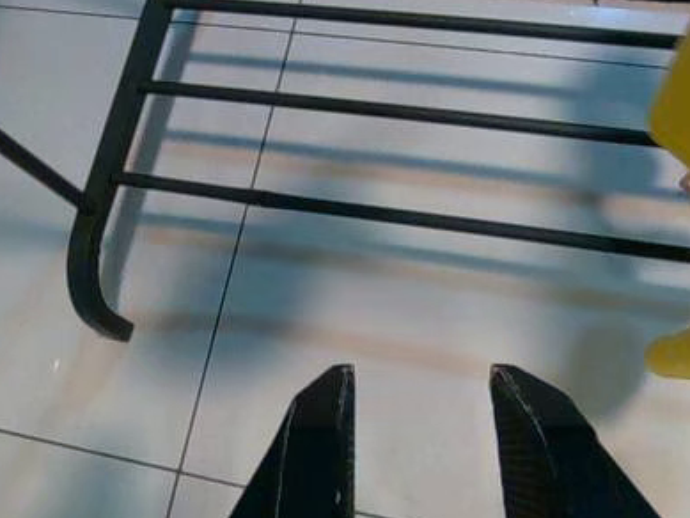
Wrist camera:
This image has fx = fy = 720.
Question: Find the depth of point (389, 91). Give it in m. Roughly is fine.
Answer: 0.85 m

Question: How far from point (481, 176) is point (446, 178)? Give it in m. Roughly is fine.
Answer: 0.04 m

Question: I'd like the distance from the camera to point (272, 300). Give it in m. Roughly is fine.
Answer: 0.80 m

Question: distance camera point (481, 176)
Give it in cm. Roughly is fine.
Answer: 80 cm

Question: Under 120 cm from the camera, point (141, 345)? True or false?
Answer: True

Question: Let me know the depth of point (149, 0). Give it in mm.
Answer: 792 mm

